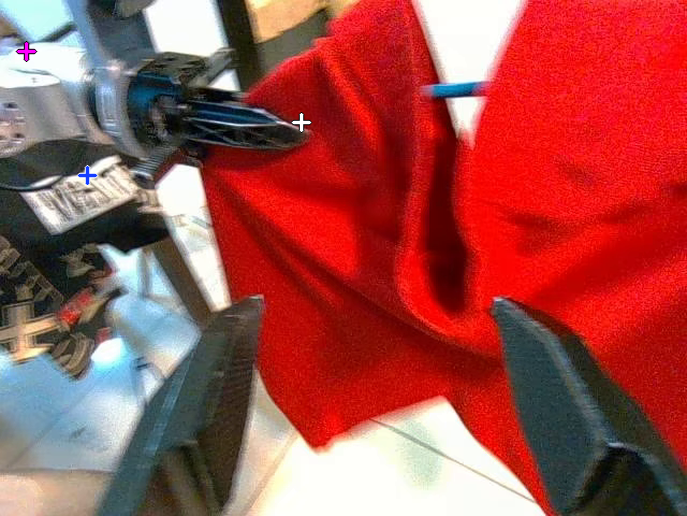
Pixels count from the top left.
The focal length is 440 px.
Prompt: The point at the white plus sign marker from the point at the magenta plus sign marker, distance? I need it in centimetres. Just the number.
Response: 19.2

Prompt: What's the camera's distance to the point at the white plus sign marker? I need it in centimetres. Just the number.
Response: 24.5

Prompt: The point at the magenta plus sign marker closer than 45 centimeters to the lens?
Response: Yes

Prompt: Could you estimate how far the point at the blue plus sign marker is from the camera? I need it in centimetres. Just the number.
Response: 56.1

